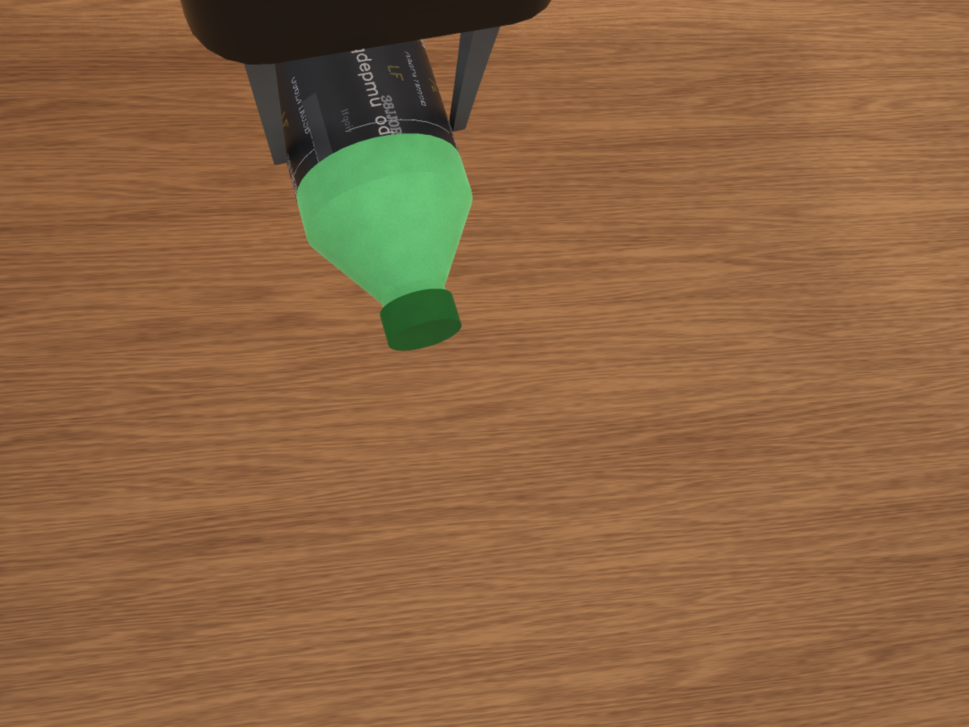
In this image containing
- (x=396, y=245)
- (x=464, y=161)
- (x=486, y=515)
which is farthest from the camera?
(x=464, y=161)

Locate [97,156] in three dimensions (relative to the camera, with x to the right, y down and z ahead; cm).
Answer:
(-52.6, -28.2, 123.6)

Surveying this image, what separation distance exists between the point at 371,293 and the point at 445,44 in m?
1.103

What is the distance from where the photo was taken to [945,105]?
1458mm

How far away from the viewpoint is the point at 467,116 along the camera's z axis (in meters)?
0.375

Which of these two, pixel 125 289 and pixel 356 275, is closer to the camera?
pixel 356 275

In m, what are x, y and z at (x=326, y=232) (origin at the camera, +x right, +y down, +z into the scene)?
(-0.061, -0.051, 0.352)

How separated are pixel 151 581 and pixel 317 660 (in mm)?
218

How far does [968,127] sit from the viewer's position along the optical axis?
1.450m

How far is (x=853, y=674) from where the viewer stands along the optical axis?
3.770 ft

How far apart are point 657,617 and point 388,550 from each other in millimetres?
348

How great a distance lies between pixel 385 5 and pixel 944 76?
1.487 metres

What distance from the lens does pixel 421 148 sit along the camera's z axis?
0.348m

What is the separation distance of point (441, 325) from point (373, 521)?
2.675 feet

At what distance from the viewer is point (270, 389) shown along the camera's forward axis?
1.166 meters

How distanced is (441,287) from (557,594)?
2.771 feet

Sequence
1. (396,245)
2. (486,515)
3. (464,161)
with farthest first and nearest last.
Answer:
(464,161), (486,515), (396,245)

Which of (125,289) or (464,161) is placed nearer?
(125,289)

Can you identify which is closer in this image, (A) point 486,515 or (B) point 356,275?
(B) point 356,275

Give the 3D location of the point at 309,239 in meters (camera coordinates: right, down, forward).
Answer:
(-0.070, -0.050, 0.365)

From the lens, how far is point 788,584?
1175mm

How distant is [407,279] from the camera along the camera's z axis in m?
0.350

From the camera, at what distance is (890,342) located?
1.308m
